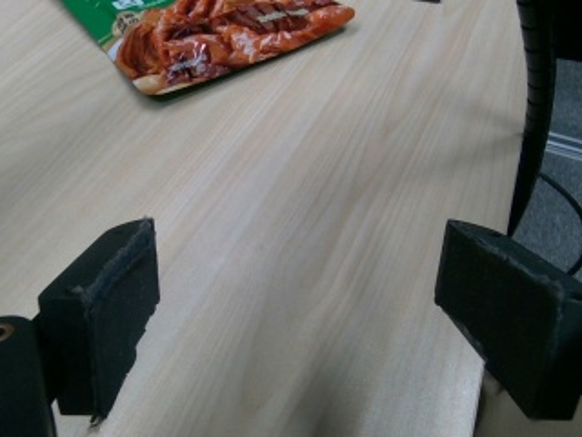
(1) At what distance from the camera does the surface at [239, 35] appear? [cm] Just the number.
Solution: 25.8
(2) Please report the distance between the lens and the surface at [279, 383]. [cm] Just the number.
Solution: 14.0
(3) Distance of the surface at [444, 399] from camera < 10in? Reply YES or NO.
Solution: YES
